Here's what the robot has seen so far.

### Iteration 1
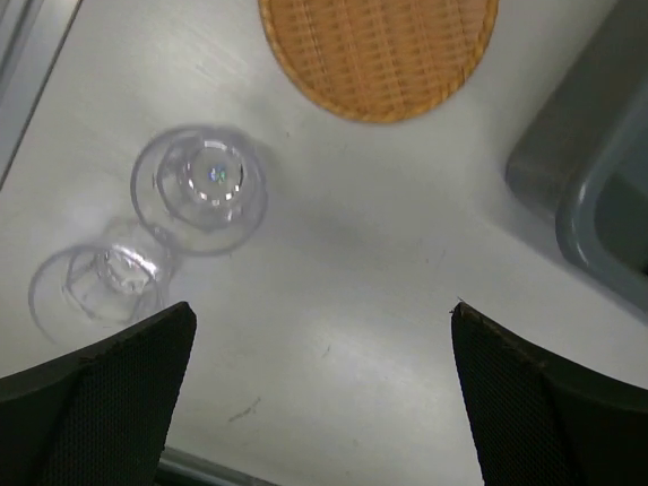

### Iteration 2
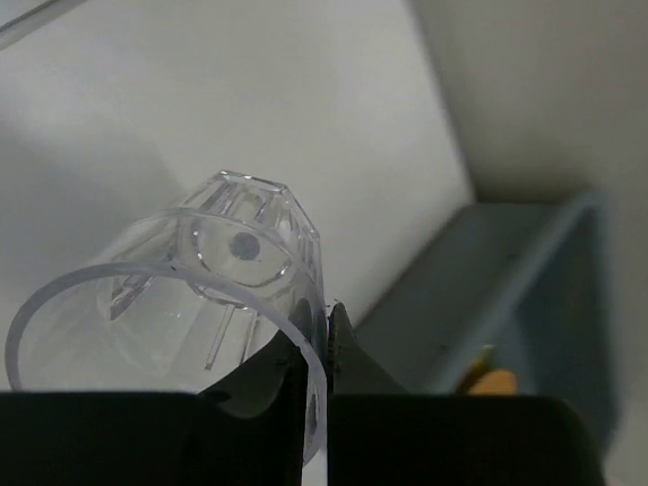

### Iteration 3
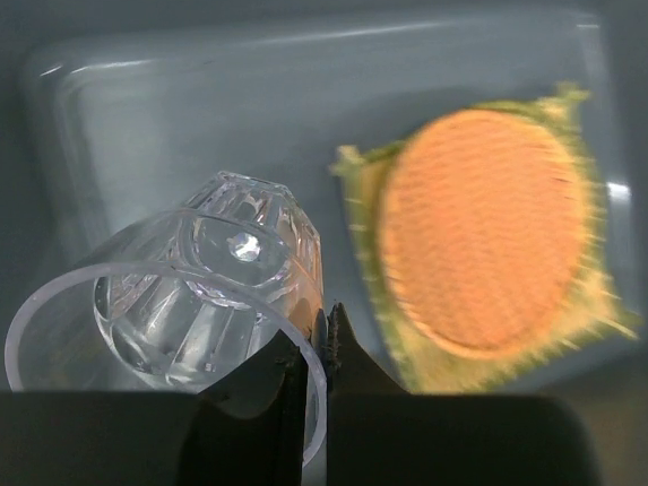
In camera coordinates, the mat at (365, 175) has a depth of 12 inches.
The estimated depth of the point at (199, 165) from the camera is 12 inches.
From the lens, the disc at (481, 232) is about 13 inches away.
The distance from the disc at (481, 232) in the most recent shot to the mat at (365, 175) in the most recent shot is 4 inches.
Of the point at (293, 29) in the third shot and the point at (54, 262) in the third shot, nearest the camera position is the point at (54, 262) in the third shot.
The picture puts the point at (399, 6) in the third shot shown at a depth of 13 inches.
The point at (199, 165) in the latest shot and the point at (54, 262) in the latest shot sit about 4 inches from each other.
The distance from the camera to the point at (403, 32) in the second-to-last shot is 16 inches.
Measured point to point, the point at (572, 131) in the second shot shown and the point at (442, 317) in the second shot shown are 9 inches apart.
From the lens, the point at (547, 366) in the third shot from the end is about 3 inches away.
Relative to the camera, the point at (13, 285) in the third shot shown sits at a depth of 8 inches.
